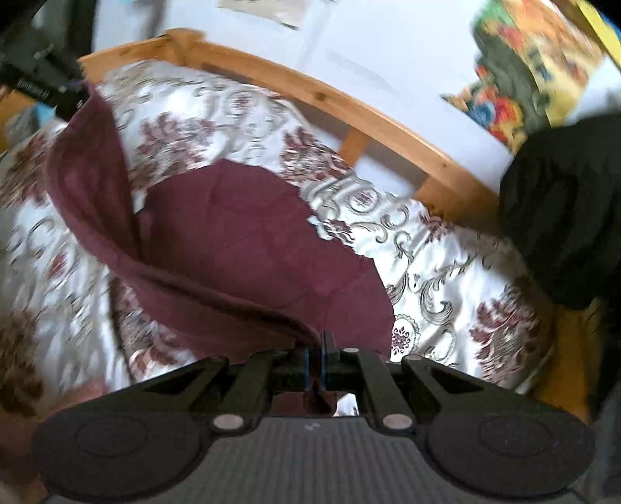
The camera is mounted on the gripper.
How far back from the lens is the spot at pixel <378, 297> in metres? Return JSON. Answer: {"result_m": 0.428}
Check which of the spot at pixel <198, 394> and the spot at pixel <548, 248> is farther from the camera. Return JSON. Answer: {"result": "spot at pixel <548, 248>"}
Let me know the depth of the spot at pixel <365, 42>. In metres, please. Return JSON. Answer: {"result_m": 0.455}
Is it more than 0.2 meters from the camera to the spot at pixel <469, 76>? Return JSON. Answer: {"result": true}
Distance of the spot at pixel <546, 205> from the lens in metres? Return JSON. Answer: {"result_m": 0.265}
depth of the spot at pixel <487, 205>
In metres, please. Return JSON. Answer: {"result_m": 0.514}
